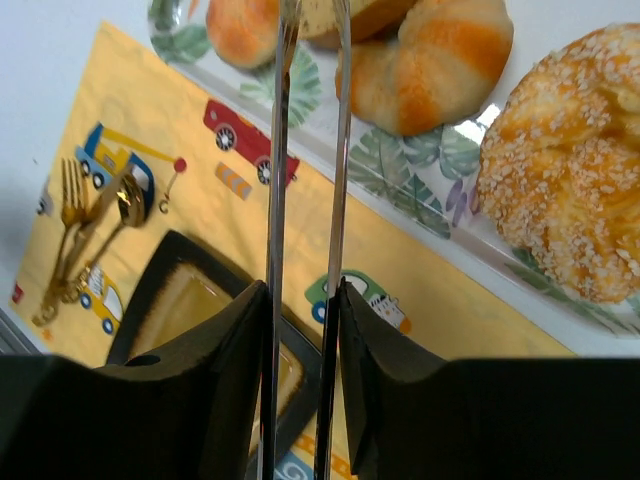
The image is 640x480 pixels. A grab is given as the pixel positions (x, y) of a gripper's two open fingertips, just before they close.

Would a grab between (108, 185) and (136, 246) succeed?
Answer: No

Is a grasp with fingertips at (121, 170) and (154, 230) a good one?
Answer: Yes

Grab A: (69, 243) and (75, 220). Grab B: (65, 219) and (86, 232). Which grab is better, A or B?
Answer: B

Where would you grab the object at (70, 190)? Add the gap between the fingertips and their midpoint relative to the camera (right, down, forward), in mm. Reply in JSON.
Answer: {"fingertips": [[52, 256], [78, 254]], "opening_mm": 45, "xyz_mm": [-285, 11, 432]}

